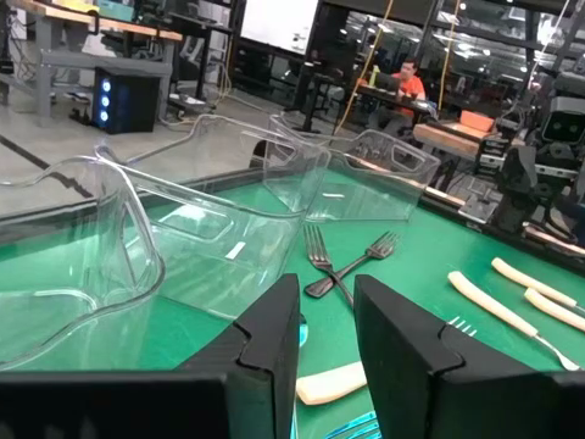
camera distance: the point at (455, 66) less than the point at (135, 124)? Return a boolean.
false

camera distance: the point at (335, 354) less than the point at (464, 156)? Return a boolean.
true

camera distance: the point at (10, 299) less than the point at (72, 117)? Return a boolean.
true

Where along the depth axis is the point at (207, 21), counting from the camera? In feet, please.
about 12.0 ft

